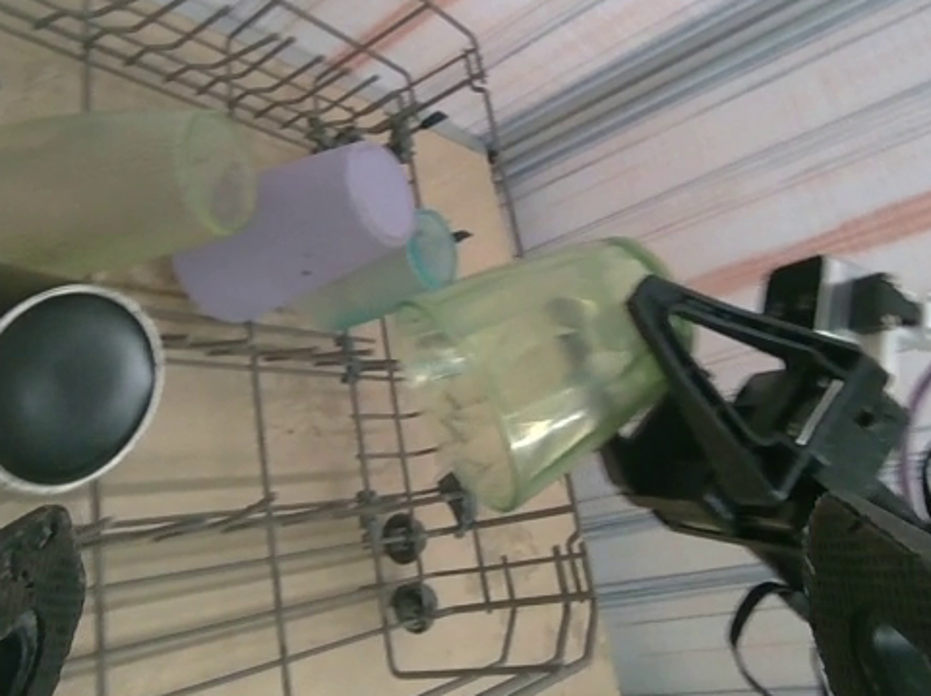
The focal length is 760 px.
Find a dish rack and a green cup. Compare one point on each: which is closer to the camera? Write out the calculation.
Dish rack: pixel (353, 594), depth ≈ 51.4 cm
Green cup: pixel (525, 358), depth ≈ 24.9 cm
Depths: 24.9 < 51.4
Closer: green cup
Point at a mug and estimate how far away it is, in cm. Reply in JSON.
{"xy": [22, 372], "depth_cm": 27.0}
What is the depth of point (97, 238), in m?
0.337
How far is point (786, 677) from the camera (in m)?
0.738
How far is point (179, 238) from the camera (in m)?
0.337
